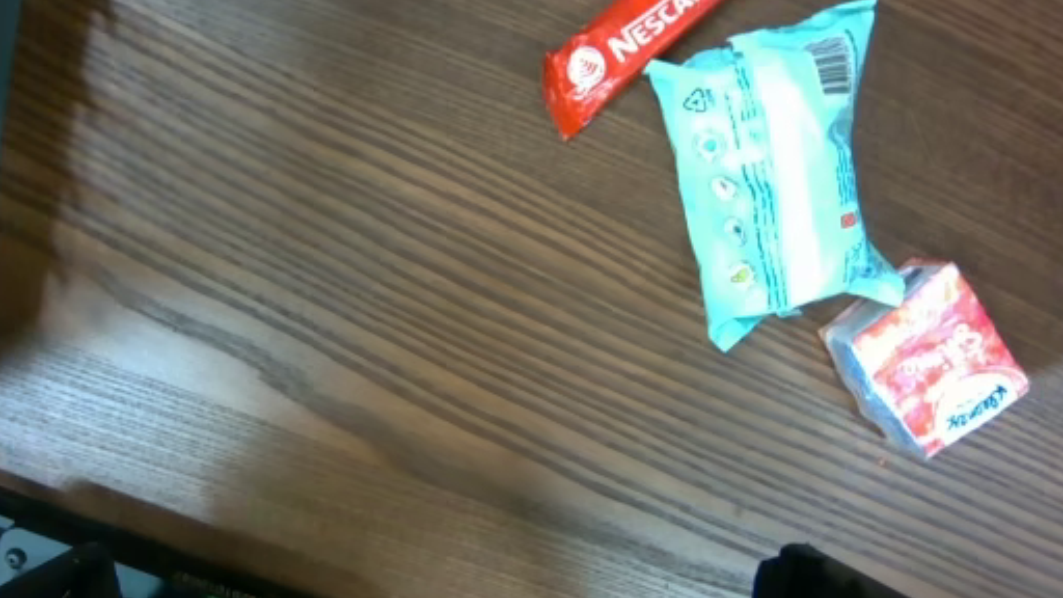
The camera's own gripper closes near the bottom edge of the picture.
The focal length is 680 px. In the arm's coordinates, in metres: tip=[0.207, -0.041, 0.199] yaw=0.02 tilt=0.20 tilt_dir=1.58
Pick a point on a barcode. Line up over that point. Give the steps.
Barcode: pixel (831, 52)
Spot straight below the gripper: (445, 294)
Offset right in the image ≈ 0.140 m
Offset up in the image ≈ 0.098 m
Image right, in the arm's axes = (cos(yaw), sin(yaw)) = (cos(0.02), sin(0.02)) = (1.000, 0.020)
Image up, in the arm's axes = (-sin(yaw), cos(yaw)) = (-0.020, 1.000)
Move = offset right * image right + offset up * image up = 0.140 * (1.000, 0.020) + 0.098 * (-0.020, 1.000) = (0.138, 0.101) m
Target = tip + move = (0.207, -0.041) + (0.138, 0.101) = (0.345, 0.060) m
Distance to move = sqrt(0.138^2 + 0.101^2) = 0.171 m
Lined up to begin with (within 0.02 m)? 0.171 >= 0.02, so no
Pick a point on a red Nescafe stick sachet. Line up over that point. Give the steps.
Red Nescafe stick sachet: pixel (605, 57)
Spot straight below the gripper: (445, 294)
Offset right in the image ≈ 0.062 m
Offset up in the image ≈ 0.099 m
Image right, in the arm's axes = (cos(yaw), sin(yaw)) = (cos(0.02), sin(0.02)) = (1.000, 0.020)
Image up, in the arm's axes = (-sin(yaw), cos(yaw)) = (-0.020, 1.000)
Move = offset right * image right + offset up * image up = 0.062 * (1.000, 0.020) + 0.099 * (-0.020, 1.000) = (0.060, 0.100) m
Target = tip + move = (0.207, -0.041) + (0.060, 0.100) = (0.267, 0.059) m
Distance to move = sqrt(0.060^2 + 0.100^2) = 0.117 m
Lined up to begin with (within 0.02 m)? 0.117 >= 0.02, so no
